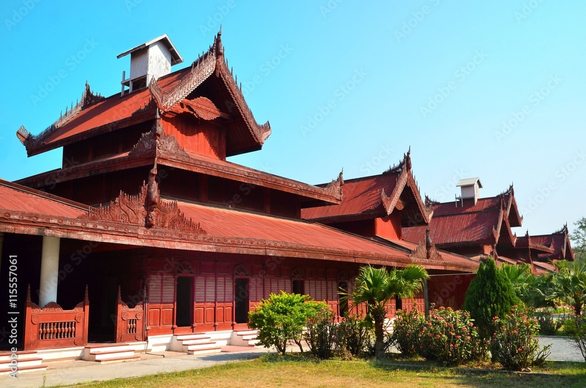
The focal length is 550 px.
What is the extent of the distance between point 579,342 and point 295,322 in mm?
6189

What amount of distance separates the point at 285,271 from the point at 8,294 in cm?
877

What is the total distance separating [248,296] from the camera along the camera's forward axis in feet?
59.2

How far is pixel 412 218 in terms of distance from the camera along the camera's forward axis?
1220 inches

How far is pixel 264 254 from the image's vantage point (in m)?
16.0

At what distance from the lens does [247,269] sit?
18.0 meters

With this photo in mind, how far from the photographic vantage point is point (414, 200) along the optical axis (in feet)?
97.9

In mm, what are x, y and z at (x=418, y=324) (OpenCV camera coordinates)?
(2893, 3015, 12781)

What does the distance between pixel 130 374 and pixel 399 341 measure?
611 centimetres

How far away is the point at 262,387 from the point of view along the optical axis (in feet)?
31.1

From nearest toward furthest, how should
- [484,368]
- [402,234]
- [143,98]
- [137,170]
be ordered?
[484,368] < [137,170] < [143,98] < [402,234]

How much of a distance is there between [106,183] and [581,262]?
744 inches

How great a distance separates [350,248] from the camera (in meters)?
20.3

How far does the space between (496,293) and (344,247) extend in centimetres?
801

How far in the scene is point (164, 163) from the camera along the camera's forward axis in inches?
645

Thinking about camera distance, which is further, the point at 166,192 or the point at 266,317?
the point at 166,192

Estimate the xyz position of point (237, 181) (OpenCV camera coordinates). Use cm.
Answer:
(-206, -46, 2034)

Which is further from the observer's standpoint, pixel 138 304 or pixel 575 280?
pixel 575 280

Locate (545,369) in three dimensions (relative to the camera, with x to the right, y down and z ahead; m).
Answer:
(4.97, 3.46, 10.89)

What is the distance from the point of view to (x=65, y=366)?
12.0 m

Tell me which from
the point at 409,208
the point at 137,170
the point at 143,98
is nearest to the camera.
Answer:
the point at 137,170

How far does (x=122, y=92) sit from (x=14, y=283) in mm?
10143

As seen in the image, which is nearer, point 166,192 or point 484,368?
point 484,368
